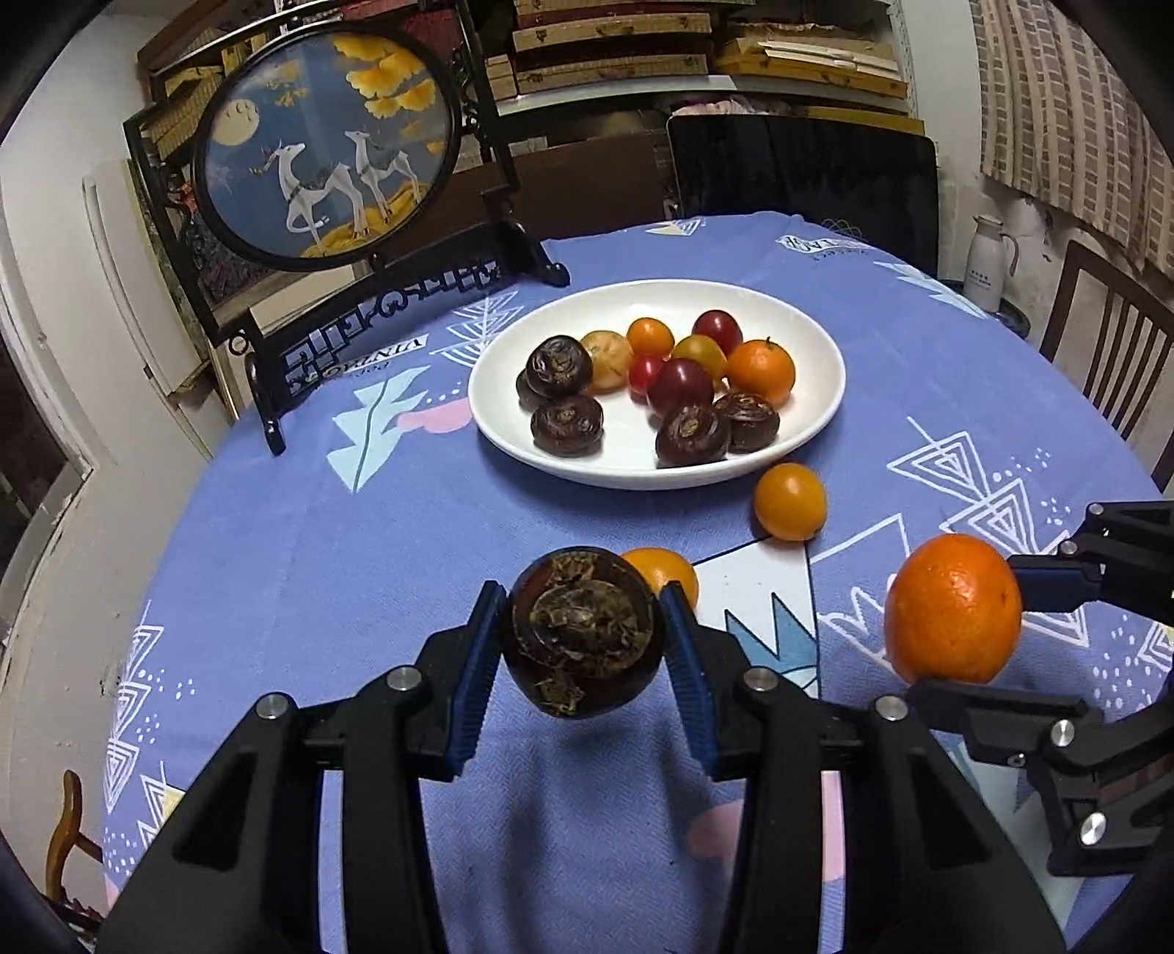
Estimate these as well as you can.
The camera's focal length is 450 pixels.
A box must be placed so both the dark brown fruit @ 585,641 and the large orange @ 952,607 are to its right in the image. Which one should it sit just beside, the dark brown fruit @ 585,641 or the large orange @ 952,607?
the dark brown fruit
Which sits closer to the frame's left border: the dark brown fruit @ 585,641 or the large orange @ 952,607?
the dark brown fruit
